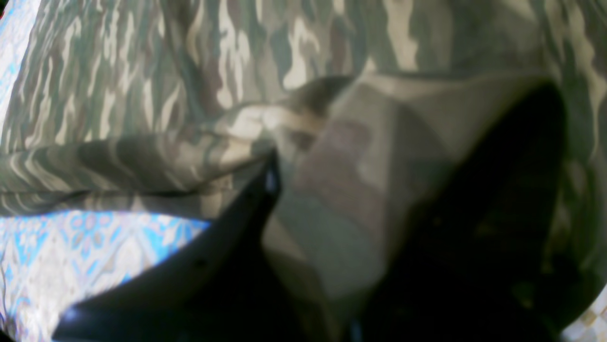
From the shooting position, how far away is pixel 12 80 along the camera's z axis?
0.42 m

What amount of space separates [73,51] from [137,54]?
0.15 metres

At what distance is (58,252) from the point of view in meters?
0.27

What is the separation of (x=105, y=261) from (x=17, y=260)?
0.16 m

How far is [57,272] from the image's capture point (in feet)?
0.88

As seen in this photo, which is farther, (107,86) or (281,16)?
(107,86)

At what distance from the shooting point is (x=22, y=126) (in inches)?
14.61

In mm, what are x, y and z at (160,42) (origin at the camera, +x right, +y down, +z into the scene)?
(-160, -142, 286)

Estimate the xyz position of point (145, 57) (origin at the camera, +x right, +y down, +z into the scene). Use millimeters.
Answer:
(-180, -128, 293)

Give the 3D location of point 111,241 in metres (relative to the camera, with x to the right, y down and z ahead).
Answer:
(-0.183, 0.066, 0.245)

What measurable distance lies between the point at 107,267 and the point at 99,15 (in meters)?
0.34

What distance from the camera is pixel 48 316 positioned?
25.8 cm

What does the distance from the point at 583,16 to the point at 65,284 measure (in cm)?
46.8

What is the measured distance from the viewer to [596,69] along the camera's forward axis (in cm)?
13.5

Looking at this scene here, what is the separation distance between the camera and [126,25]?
322 mm

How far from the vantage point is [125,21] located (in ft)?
1.06

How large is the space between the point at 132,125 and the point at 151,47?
0.09m

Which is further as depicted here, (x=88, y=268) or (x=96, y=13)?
(x=96, y=13)

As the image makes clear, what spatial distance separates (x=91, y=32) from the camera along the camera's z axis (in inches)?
13.93

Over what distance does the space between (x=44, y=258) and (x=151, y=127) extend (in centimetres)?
19.1

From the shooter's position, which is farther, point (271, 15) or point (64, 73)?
point (64, 73)
